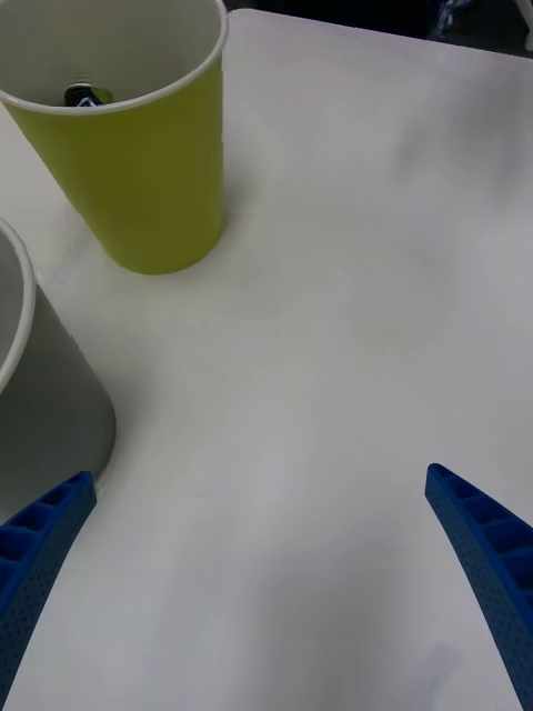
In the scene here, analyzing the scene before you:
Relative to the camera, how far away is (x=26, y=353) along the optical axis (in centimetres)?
23.5

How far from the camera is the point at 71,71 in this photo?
0.432m

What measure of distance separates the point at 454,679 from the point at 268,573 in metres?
0.173

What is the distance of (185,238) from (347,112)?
35.0 centimetres

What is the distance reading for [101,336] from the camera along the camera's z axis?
487 mm

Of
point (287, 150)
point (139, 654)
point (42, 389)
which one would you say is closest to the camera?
point (42, 389)

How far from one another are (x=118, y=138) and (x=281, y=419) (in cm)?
28.8

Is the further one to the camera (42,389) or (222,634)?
(222,634)

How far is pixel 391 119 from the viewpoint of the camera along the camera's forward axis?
2.073 feet

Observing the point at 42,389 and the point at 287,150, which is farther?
the point at 287,150

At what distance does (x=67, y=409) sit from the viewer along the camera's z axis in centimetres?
30.6

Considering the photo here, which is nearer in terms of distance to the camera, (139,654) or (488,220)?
(139,654)

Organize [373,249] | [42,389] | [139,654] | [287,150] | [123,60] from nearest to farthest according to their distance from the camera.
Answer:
[42,389], [139,654], [123,60], [373,249], [287,150]

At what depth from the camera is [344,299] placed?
506mm

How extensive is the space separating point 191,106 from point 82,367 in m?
0.220

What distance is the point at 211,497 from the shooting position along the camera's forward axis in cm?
41.5

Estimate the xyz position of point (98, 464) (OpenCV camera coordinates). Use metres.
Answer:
(-0.155, 0.100, 0.405)

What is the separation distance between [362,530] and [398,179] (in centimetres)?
44.7

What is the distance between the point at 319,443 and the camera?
43.6cm

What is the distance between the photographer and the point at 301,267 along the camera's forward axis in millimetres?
525

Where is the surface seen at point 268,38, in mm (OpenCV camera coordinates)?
(5, -532, 720)

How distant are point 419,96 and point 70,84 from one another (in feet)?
1.620

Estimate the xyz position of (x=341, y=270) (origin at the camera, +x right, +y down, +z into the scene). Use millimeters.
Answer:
(91, -104, 522)
